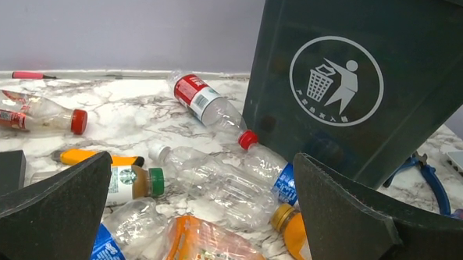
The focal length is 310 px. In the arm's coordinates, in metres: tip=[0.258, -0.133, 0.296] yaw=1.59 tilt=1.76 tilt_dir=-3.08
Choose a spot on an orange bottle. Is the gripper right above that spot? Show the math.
Orange bottle: pixel (286, 221)
Where the gripper would land: below the picture
Offset right in the picture ~ 0.152 m
Offset up in the picture ~ 0.141 m
Picture right, in the arm's axes = (cos(yaw), sin(yaw)) = (cos(1.59), sin(1.59)) = (-0.019, 1.000)
Picture up, in the arm's axes = (-sin(yaw), cos(yaw)) = (-1.000, -0.019)
Move = offset right * picture right + offset up * picture up = 0.152 * (-0.019, 1.000) + 0.141 * (-1.000, -0.019) = (-0.144, 0.149) m
Goal = tip + move = (0.258, -0.133) + (-0.144, 0.149) = (0.114, 0.016) m
Distance to move = sqrt((-0.144)**2 + 0.149**2) = 0.207 m
Lined up (within 0.02 m)? 0.207 >= 0.02, so no
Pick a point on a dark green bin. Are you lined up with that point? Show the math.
Dark green bin: pixel (357, 69)
Where the gripper would land: below the picture
Offset right in the picture ~ 0.199 m
Offset up in the picture ~ 0.239 m
Picture right, in the arm's axes = (cos(yaw), sin(yaw)) = (cos(1.59), sin(1.59)) = (-0.019, 1.000)
Picture up, in the arm's axes = (-sin(yaw), cos(yaw)) = (-1.000, -0.019)
Move = offset right * picture right + offset up * picture up = 0.199 * (-0.019, 1.000) + 0.239 * (-1.000, -0.019) = (-0.243, 0.194) m
Goal = tip + move = (0.258, -0.133) + (-0.243, 0.194) = (0.015, 0.061) m
Distance to move = sqrt((-0.243)**2 + 0.194**2) = 0.311 m
Lined up (within 0.02 m)? 0.311 >= 0.02, so no
